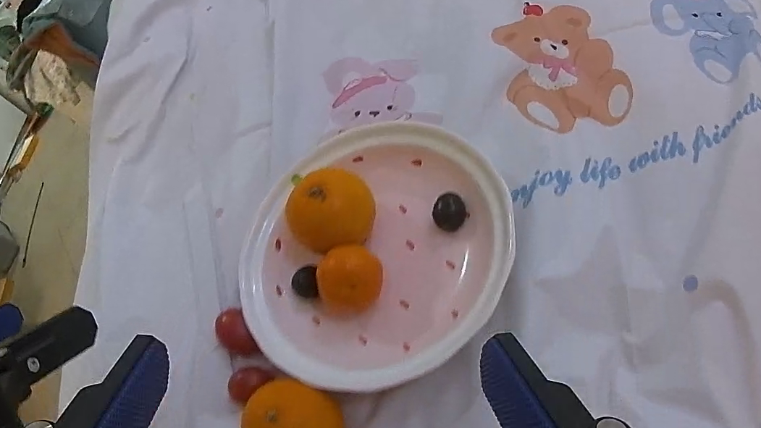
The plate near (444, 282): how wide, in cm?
19.7 cm
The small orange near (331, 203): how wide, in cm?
6.2 cm
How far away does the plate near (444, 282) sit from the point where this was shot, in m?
0.284 m
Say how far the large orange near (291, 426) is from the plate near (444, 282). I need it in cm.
13.3 cm
